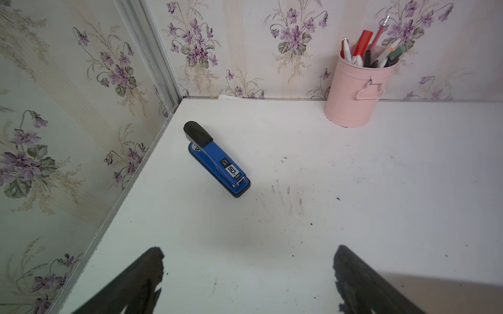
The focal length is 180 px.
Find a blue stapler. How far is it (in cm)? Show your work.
Position in the image: (217, 160)
Edges: (183, 126), (244, 192)
Size in pixels = √((244 − 183)² + (192 − 126)²) = 90 px
Physical size ≈ 15.3 cm
Distance from the camera = focal length × physical size / size in pixels = 180 × 15.3 / 90 = 30.6 cm
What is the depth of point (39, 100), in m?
0.24
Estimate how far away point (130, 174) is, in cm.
40.0
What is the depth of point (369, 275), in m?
0.07
